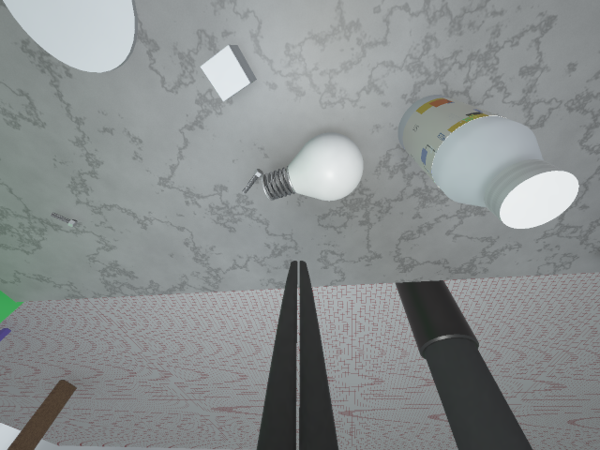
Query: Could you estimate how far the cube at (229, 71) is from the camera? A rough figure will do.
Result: 17 cm
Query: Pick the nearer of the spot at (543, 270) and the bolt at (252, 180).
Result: the bolt at (252, 180)
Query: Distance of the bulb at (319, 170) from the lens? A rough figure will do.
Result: 18 cm
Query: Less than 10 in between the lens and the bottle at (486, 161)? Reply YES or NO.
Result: YES
